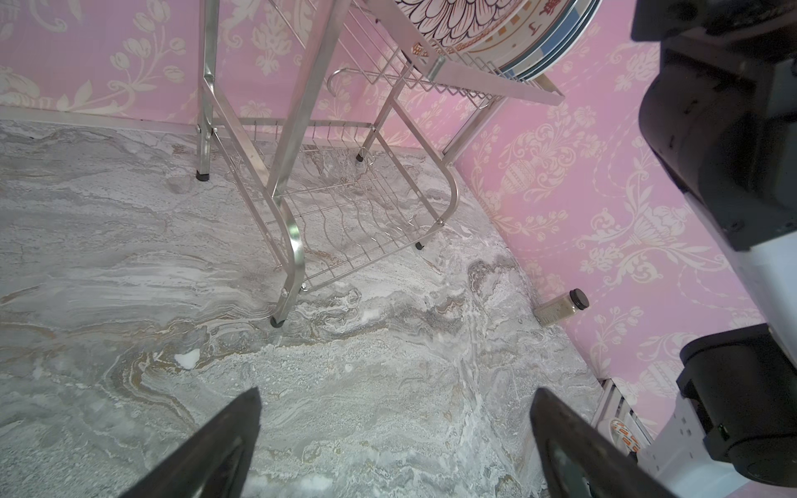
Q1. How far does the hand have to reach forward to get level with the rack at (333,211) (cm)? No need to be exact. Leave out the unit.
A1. 41

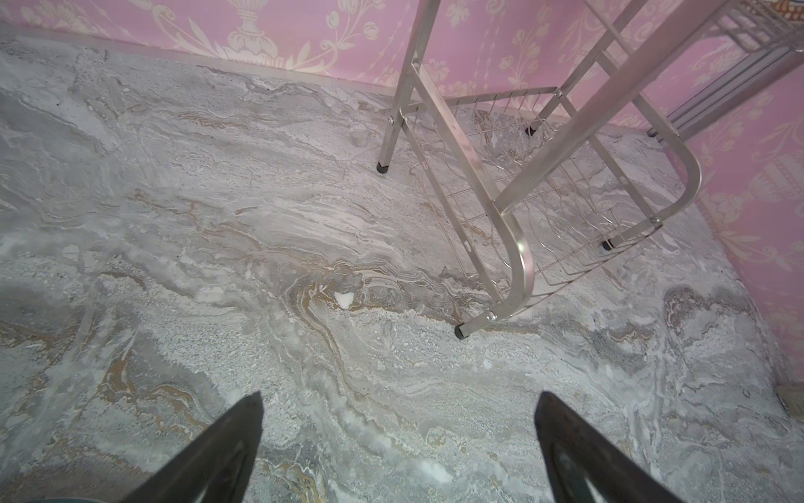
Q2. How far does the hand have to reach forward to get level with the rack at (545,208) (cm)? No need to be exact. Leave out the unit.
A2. 37

